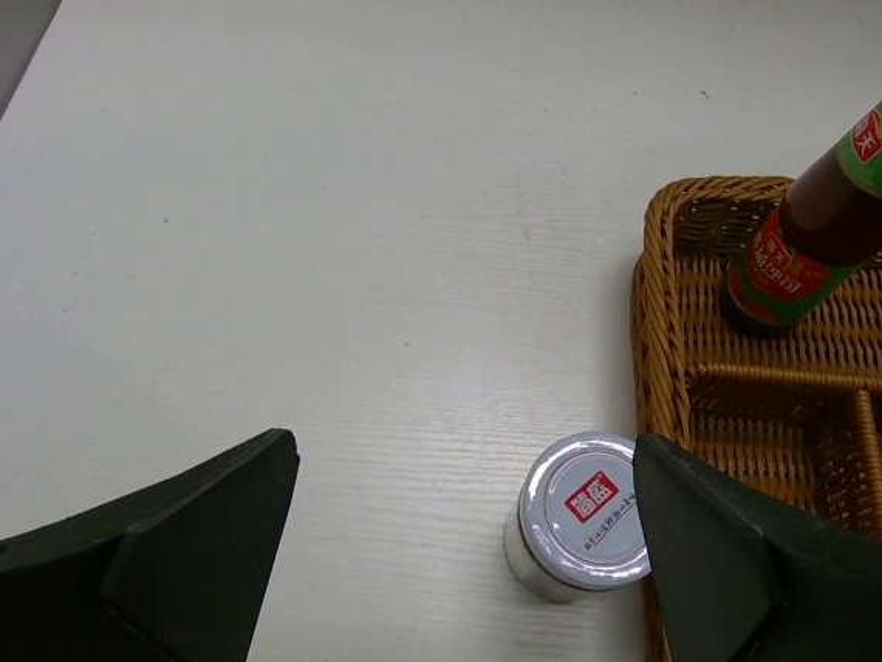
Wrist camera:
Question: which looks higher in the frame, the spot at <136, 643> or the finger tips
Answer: the finger tips

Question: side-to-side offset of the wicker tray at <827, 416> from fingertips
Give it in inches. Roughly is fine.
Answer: right 7 in

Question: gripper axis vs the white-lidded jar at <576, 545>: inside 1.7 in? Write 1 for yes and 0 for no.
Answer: 0

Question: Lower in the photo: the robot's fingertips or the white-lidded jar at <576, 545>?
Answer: the white-lidded jar at <576, 545>

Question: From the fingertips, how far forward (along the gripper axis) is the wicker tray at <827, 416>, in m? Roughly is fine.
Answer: 0.11 m

